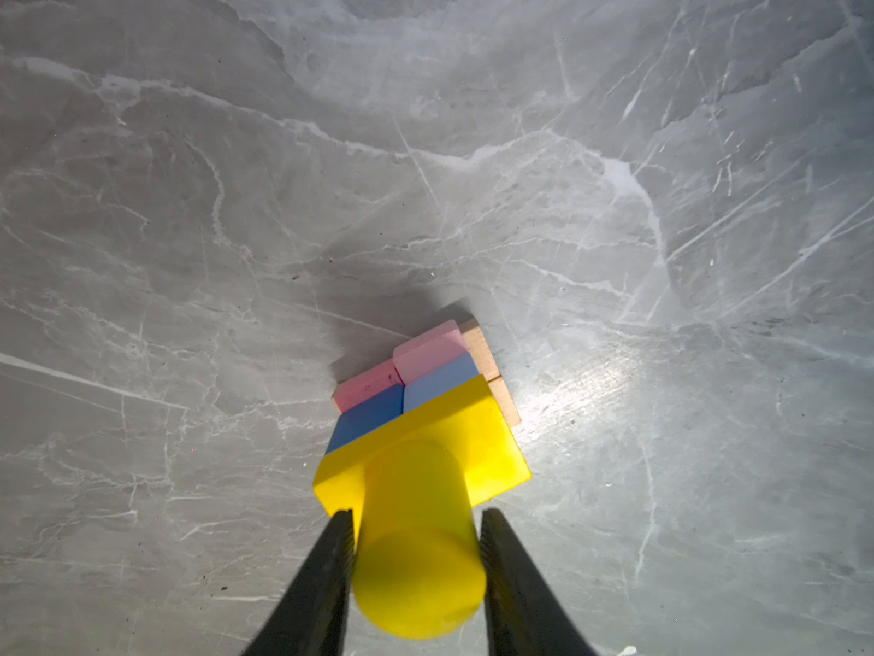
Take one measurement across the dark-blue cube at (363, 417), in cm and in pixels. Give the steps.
Real size ≈ 3.1 cm
Edge pixels: (332, 434), (403, 397)
Size in pixels = √((403 − 332)² + (434 − 397)²) = 80 px
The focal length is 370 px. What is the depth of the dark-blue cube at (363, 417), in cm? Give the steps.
Depth = focal length × real size ÷ size in pixels = 370 × 3.1 ÷ 80 = 14.3 cm
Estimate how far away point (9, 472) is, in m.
0.20
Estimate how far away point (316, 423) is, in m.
0.19
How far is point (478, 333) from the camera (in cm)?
16.2
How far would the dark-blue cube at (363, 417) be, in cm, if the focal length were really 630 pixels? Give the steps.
Depth = focal length × real size ÷ size in pixels = 630 × 3.1 ÷ 80 = 24.4 cm
